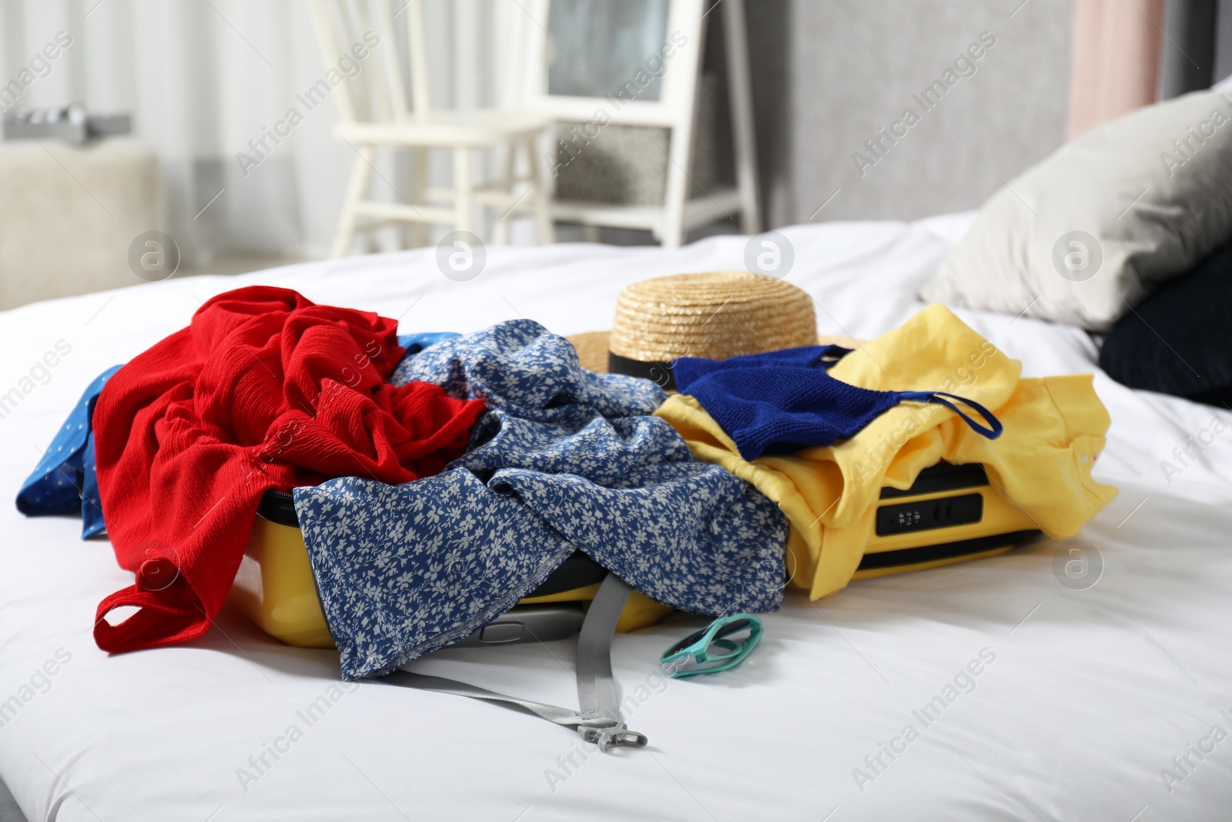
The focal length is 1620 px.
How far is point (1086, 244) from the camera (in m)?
2.00
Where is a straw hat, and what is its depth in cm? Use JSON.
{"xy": [706, 320], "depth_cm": 174.3}
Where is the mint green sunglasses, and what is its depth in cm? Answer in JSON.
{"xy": [708, 646], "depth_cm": 126.4}
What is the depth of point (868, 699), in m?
1.18
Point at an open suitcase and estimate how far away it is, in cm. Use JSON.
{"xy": [564, 598], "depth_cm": 128.5}
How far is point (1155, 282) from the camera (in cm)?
197.0
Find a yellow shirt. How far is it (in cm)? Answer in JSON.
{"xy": [922, 441], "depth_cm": 136.3}
